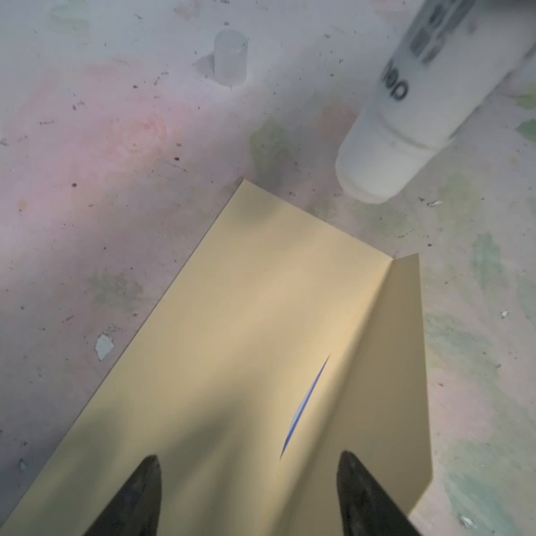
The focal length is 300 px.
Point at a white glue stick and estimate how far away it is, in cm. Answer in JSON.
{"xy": [468, 39], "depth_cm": 5.9}
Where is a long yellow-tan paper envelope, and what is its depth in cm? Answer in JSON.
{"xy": [283, 322], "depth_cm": 17.0}
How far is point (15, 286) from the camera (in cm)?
17.2
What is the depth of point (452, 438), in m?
0.155
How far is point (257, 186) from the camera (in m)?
0.205
